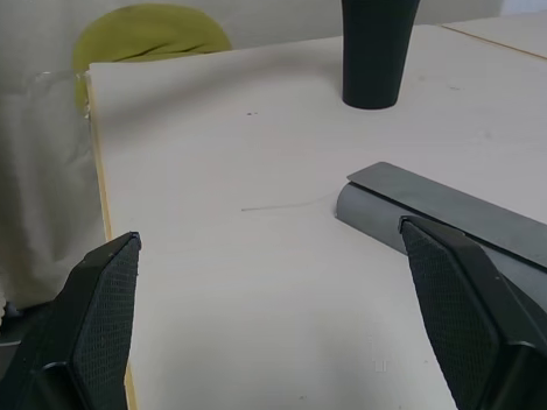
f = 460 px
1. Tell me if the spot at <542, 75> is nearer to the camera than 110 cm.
Yes
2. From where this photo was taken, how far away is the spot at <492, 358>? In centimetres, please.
8.5
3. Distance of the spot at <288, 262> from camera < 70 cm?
Yes
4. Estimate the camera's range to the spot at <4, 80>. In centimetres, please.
92.5
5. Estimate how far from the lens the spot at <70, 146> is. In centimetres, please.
105.6
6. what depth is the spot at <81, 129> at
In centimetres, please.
104.4
